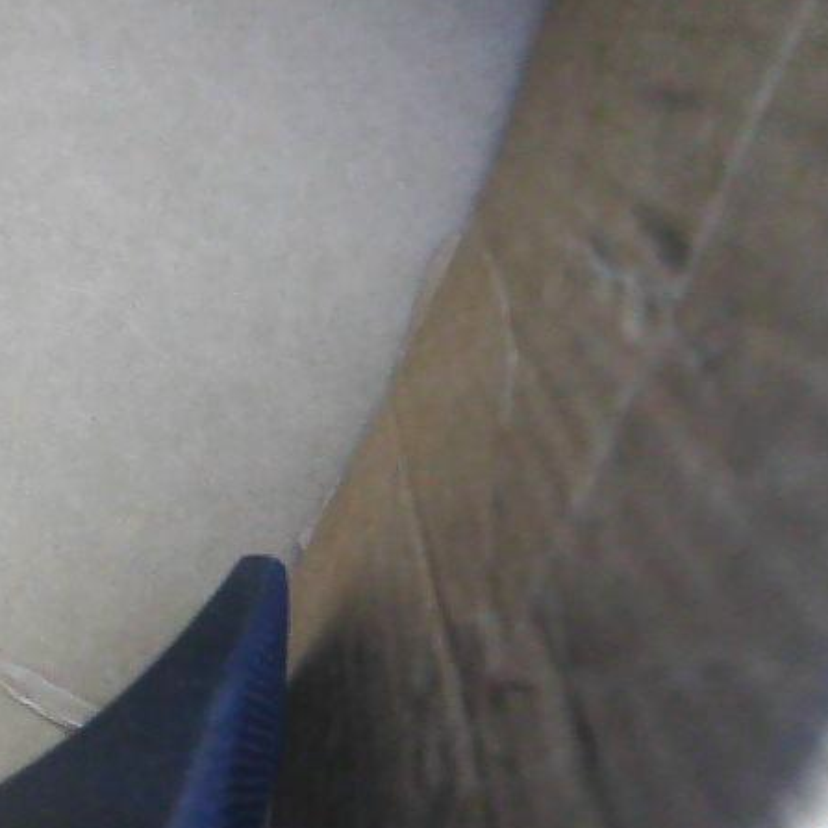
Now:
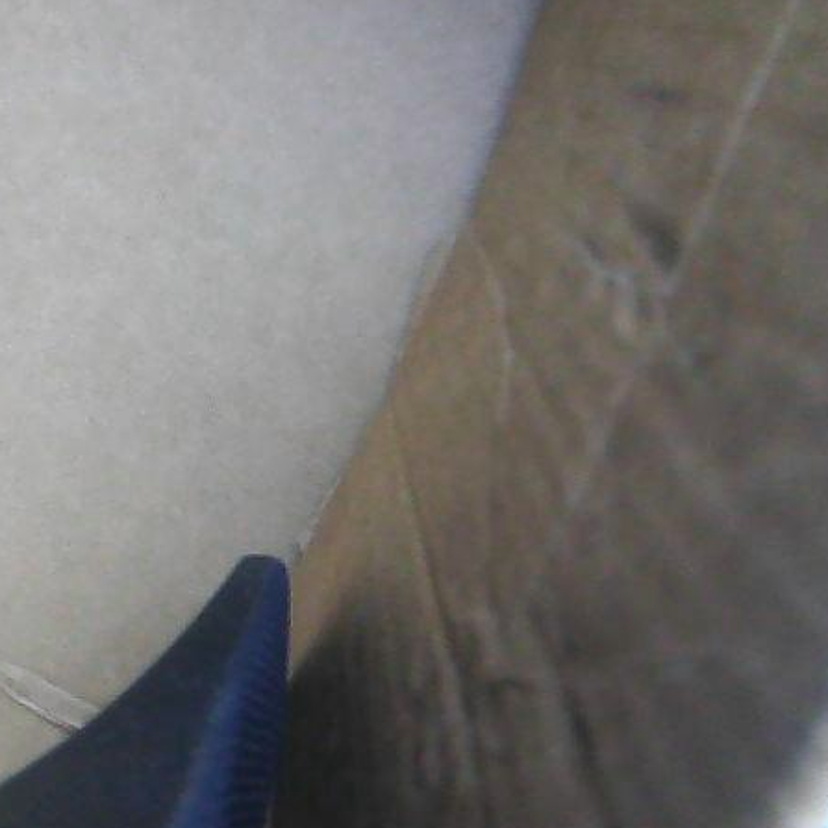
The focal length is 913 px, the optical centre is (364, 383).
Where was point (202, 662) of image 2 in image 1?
on the gripper
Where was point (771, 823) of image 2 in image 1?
on the gripper
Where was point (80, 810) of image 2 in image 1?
on the gripper
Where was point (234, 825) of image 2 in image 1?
on the gripper
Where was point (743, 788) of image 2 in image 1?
on the gripper
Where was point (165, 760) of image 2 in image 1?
on the gripper
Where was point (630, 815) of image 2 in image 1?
on the gripper
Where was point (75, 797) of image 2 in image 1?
on the gripper
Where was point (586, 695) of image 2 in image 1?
on the gripper
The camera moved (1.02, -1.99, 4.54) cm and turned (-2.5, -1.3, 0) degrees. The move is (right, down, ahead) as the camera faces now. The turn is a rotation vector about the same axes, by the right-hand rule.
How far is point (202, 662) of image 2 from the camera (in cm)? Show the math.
Same point in image 1: it moves with the camera, so can't triangulate
Depth by eye ≈ 9.0 cm
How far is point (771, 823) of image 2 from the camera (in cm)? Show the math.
Same point in image 1: it moves with the camera, so can't triangulate
Depth by eye ≈ 6.0 cm
